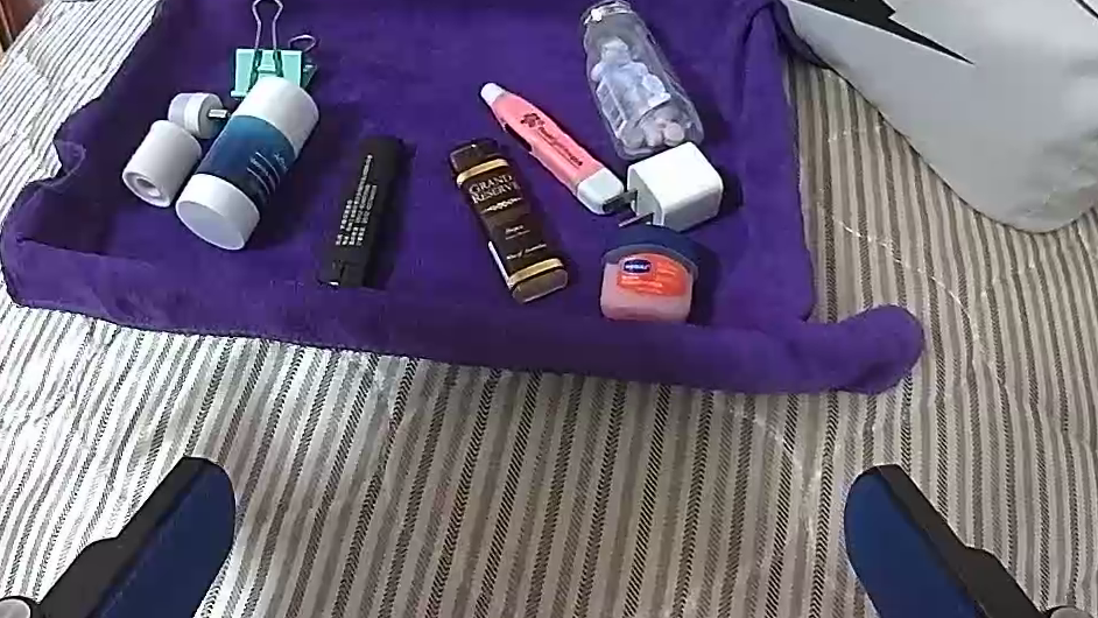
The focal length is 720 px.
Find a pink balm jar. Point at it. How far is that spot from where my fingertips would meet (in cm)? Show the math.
Where the fingertips would meet: pixel (548, 457), depth ≈ 12.9 cm
Pink balm jar: pixel (653, 269), depth ≈ 25.7 cm
Ahead = object depth − fingertip depth = 25.7 − 12.9 = 12.8 cm
Right of the fingertips ≈ 3.9 cm
Down from the fingertips ≈ -3.3 cm
Total distance = √(ahead² + right² + down²) = √(12.8² + 3.9² + (-3.3)²) = 13.8 cm
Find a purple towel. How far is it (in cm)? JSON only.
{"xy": [413, 37], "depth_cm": 36.5}
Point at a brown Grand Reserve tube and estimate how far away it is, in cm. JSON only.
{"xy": [529, 264], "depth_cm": 27.2}
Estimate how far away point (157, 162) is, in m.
0.29
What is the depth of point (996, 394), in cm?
24.5
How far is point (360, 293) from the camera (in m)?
0.24
